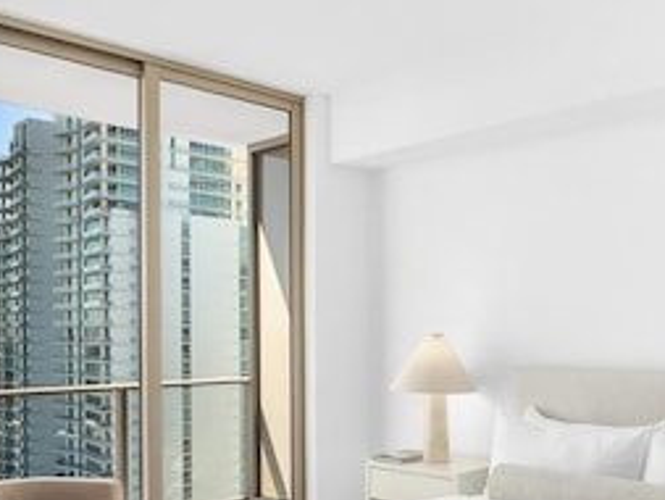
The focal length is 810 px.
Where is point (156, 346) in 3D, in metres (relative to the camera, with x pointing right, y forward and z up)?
(-0.88, 4.39, -0.51)

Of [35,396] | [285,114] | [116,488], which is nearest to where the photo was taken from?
[116,488]

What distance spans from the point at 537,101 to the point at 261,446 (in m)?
2.62

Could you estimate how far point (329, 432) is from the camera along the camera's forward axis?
4.83m

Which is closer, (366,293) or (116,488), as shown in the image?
(116,488)

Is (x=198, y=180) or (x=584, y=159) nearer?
(x=584, y=159)

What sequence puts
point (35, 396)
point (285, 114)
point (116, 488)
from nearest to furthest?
1. point (116, 488)
2. point (35, 396)
3. point (285, 114)

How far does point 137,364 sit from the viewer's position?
437cm

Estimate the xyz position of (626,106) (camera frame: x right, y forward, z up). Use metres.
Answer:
(1.32, 3.54, 0.65)

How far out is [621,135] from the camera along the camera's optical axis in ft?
12.5

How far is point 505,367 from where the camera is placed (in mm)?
4294

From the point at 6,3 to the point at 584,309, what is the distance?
115 inches

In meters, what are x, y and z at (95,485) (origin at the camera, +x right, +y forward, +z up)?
(-0.96, 3.51, -0.99)

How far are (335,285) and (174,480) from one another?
4.69 feet

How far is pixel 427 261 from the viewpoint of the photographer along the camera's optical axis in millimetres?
4816

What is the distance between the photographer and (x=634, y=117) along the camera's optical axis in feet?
12.2

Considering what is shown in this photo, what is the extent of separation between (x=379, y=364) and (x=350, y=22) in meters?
2.14

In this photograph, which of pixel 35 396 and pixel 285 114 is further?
pixel 285 114

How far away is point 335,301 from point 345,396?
582 millimetres

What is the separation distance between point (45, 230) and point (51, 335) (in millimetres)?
514

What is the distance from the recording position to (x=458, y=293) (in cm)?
460

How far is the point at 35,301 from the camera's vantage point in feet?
13.9

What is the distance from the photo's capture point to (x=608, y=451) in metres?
3.20
